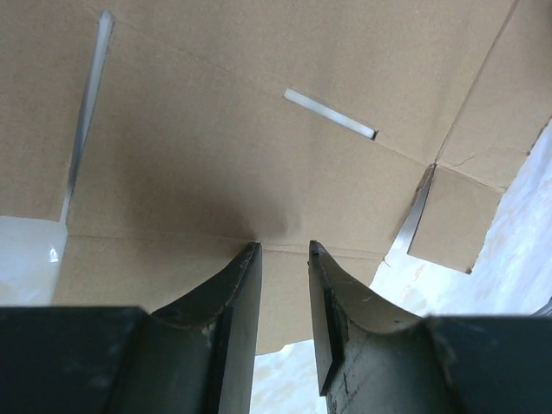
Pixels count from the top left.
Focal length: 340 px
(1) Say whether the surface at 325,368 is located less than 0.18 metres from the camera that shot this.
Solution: Yes
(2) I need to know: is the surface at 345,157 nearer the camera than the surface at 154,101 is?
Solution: No
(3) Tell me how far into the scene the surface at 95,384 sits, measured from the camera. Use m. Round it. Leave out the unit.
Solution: 0.03
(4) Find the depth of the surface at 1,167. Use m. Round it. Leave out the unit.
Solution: 0.09
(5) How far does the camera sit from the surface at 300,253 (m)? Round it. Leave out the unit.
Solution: 0.17
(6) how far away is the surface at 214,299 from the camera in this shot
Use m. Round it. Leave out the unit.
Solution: 0.08
